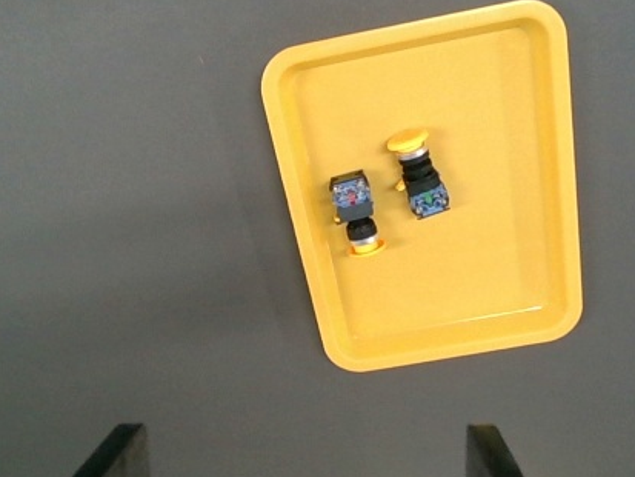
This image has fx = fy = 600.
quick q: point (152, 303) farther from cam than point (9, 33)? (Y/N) Y
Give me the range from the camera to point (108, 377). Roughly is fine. Point (108, 377) is at a depth of 27 in.
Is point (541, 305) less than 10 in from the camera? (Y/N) N
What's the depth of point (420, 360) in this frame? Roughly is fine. The z-distance from the camera to point (420, 360) is 25 in.
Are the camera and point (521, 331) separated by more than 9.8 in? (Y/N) Y
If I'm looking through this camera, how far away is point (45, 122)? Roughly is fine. The distance from the camera to point (45, 122) is 23 in.
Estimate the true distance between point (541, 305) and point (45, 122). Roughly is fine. The Euclidean distance from point (541, 305) to point (45, 122) measures 21 in.
